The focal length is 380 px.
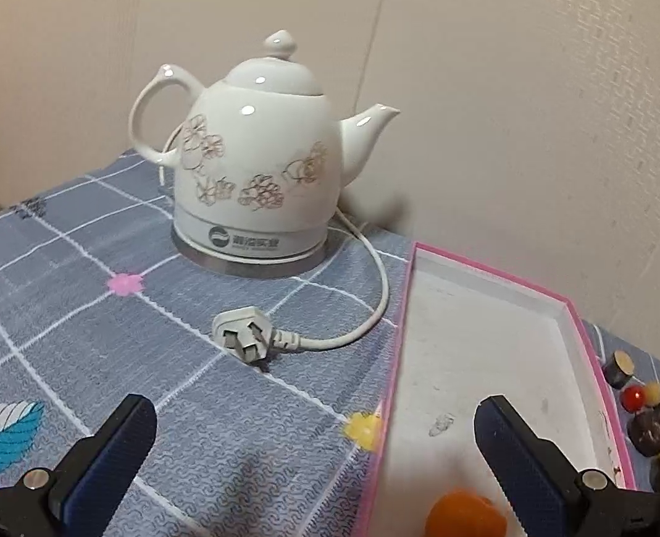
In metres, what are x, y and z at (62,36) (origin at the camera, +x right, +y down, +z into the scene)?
(-0.532, -0.478, 0.515)

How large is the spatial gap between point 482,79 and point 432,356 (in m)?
0.286

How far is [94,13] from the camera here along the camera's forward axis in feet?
1.529

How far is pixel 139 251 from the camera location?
12.15 inches

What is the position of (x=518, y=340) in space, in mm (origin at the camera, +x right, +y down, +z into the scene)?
(177, 65, 320)

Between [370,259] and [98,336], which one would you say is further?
[370,259]

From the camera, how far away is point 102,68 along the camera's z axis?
513 millimetres

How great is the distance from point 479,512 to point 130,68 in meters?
0.684

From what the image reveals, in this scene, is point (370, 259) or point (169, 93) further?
point (169, 93)

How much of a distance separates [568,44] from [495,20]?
82mm

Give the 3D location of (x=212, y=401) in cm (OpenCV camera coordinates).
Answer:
(-6.8, 7.7, 20.5)

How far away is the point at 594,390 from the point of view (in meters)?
0.254

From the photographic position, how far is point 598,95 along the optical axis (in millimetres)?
294

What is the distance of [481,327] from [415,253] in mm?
97

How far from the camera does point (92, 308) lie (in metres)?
0.239

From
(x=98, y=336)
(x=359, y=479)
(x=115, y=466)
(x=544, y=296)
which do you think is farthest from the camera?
(x=544, y=296)

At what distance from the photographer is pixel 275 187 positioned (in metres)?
0.276

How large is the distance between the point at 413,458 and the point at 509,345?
0.163 meters

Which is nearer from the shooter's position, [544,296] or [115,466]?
[115,466]

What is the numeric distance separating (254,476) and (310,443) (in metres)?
0.038

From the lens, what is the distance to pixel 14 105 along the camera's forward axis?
26.62 inches

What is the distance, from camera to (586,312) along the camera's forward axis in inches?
15.51

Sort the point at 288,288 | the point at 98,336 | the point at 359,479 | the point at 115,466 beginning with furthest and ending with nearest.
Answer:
1. the point at 288,288
2. the point at 98,336
3. the point at 359,479
4. the point at 115,466
